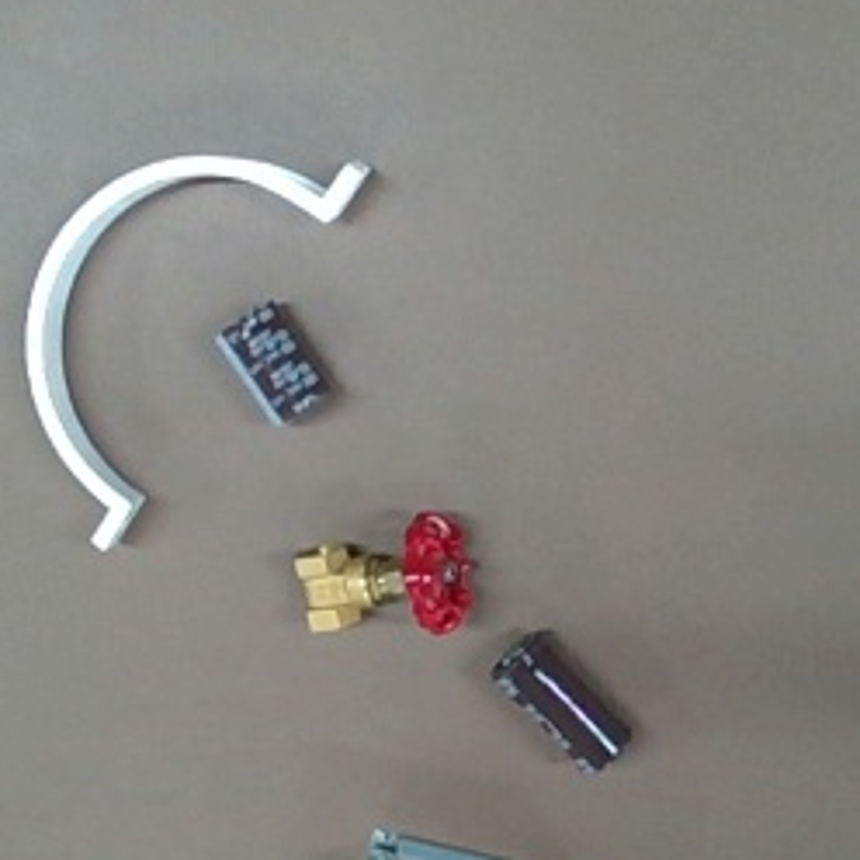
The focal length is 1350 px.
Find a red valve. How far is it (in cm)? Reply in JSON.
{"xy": [435, 563], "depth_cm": 55.3}
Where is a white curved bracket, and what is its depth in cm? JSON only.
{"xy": [327, 199], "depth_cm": 54.9}
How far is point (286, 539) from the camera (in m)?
0.603
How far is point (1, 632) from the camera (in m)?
0.626
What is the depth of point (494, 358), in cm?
57.9
